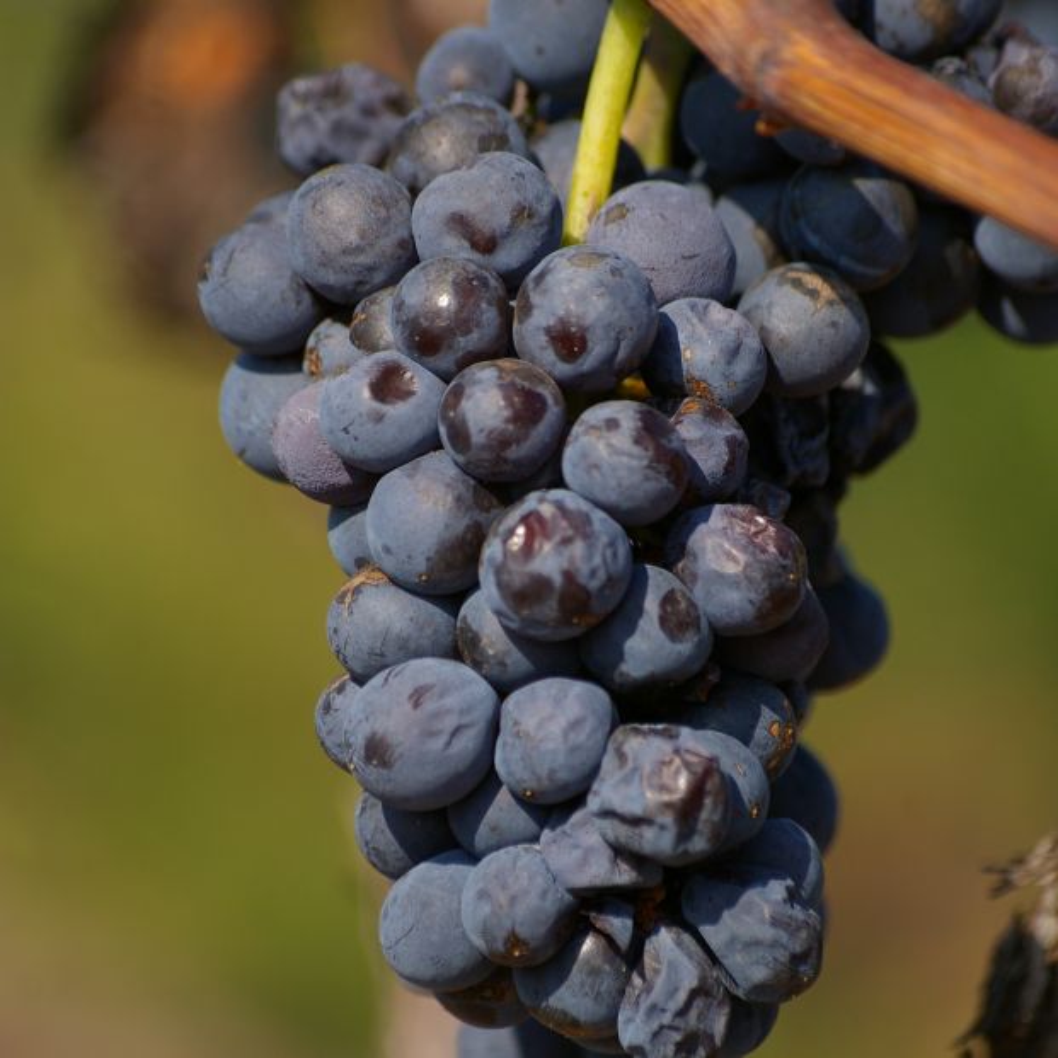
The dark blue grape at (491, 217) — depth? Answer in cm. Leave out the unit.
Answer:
21.6
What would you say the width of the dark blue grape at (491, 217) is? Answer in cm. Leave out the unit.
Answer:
1.4
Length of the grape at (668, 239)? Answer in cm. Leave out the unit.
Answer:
1.4
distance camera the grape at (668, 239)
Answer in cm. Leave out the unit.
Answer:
21.7
